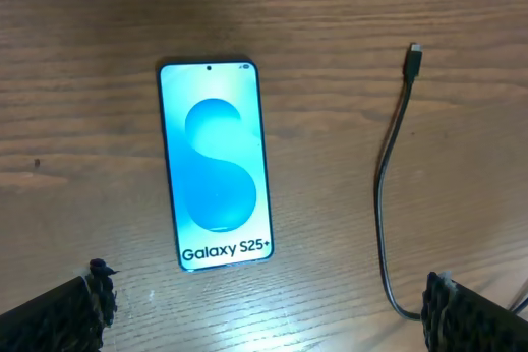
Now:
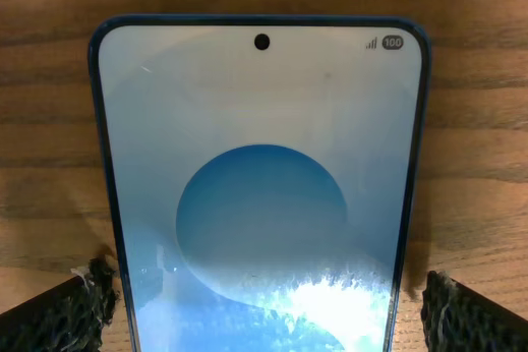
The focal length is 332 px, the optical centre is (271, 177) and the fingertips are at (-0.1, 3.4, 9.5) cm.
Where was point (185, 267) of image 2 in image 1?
[189, 143]
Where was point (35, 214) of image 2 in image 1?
[132, 132]
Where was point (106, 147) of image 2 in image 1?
[161, 104]
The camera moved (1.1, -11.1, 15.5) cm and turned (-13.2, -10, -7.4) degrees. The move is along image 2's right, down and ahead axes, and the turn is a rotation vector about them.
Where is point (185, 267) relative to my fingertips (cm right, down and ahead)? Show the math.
Match in image 1: (189, 143)
Lens distortion: small
Without the rotation = (189, 143) rotated by (13.2, 10, 7.4) degrees = (256, 57)
Disparity in y = 57 - 267 = -210 px
Pixels from centre = 57 - 177 = -120 px
Depth = (focal length * move down - pixels from centre * move ahead) / disparity = (332 * (-11.1) - (-120) * 15.5) / (-210) = (-3685.2 - (-1860)) / (-210) = -1825.2 / (-210) = 8.7 cm
Right of the camera = (x - centre x) * depth / focal length = (185 - 271) * 8.7 / 332 = -2.3 cm
Down from the camera = (y - centre y) * depth / focal length = (267 - 177) * 8.7 / 332 = 2.4 cm
Offset = (right, down, depth) - fingertips = (-2.3, 2.4, 8.7) - (-0.1, 3.4, 9.5) = (-2.2, -1.0, -0.8) cm
Would the fingertips close on that exact spot? maybe
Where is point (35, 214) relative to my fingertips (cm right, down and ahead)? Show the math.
Match in image 1: (132, 132)
Lens distortion: small
Without the rotation = (132, 132) rotated by (13.2, 10, 7.4) degrees = (201, 41)
Disparity in y = 41 - 214 = -173 px
Pixels from centre = 41 - 177 = -136 px
Depth = (focal length * move down - pixels from centre * move ahead) / disparity = (332 * (-11.1) - (-136) * 15.5) / (-173) = (-3685.2 - (-2108)) / (-173) = -1577.2 / (-173) = 9.1 cm
Right of the camera = (x - centre x) * depth / focal length = (35 - 271) * 9.1 / 332 = -6.5 cm
Down from the camera = (y - centre y) * depth / focal length = (214 - 177) * 9.1 / 332 = 1.0 cm
Offset = (right, down, depth) - fingertips = (-6.5, 1.0, 9.1) - (-0.1, 3.4, 9.5) = (-6.4, -2.4, -0.4) cm
Would the fingertips close on that exact spot? no
